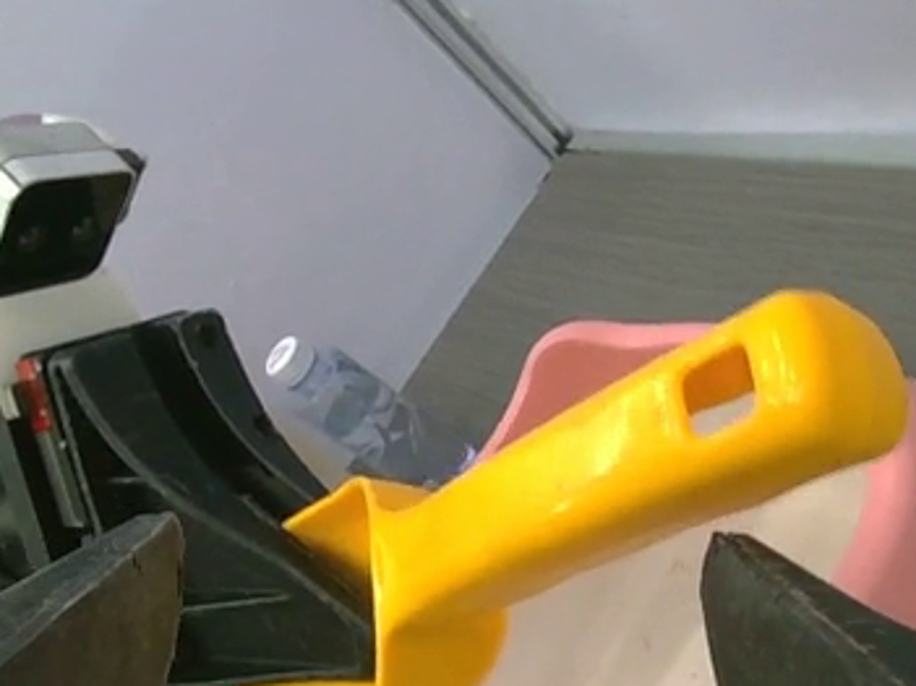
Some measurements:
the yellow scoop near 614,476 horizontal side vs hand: right
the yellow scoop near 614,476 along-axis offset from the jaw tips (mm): 13
